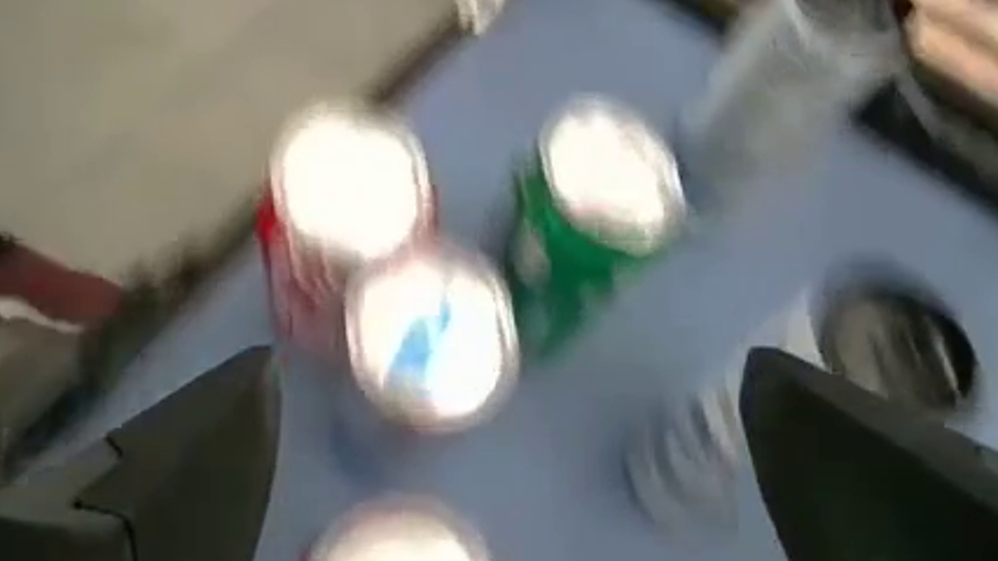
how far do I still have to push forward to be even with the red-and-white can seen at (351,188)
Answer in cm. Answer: around 15.0 cm
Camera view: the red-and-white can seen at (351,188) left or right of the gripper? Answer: left
